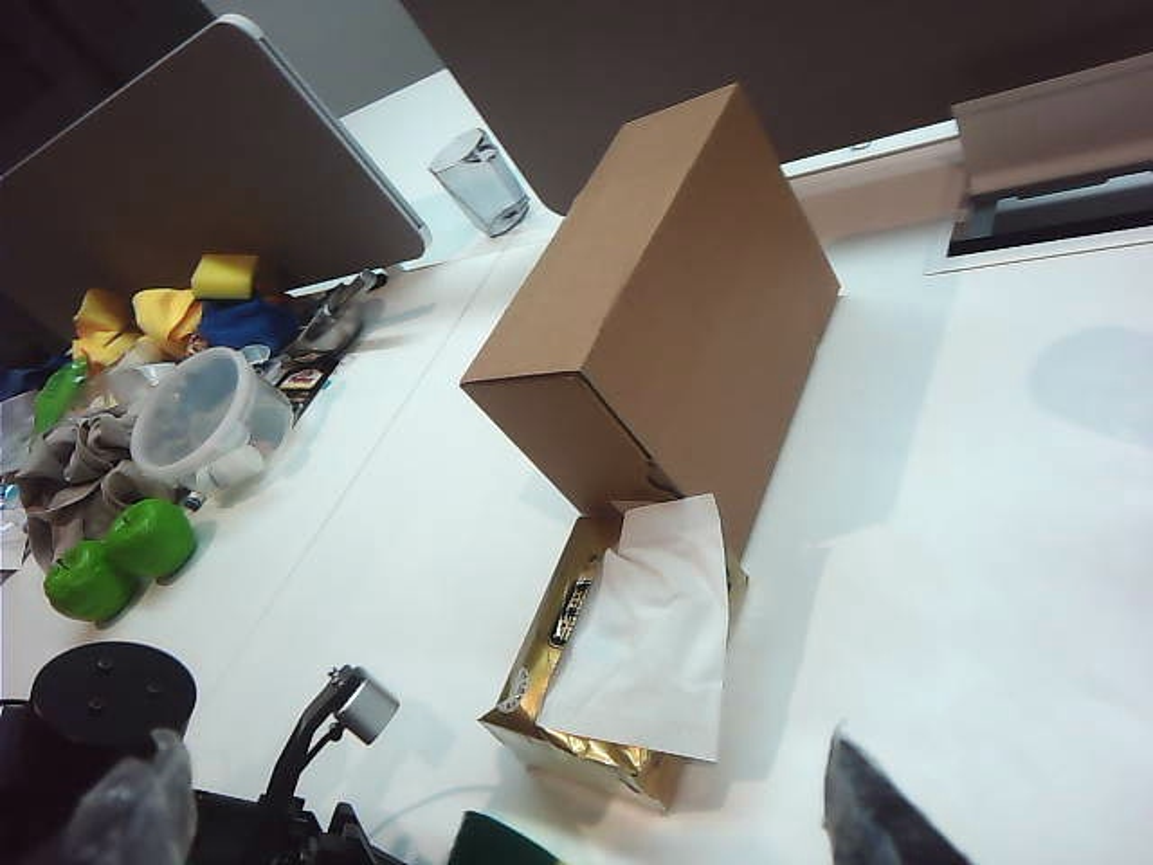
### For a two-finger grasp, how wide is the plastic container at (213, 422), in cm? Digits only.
14.9

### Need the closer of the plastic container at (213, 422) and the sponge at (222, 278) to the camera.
plastic container

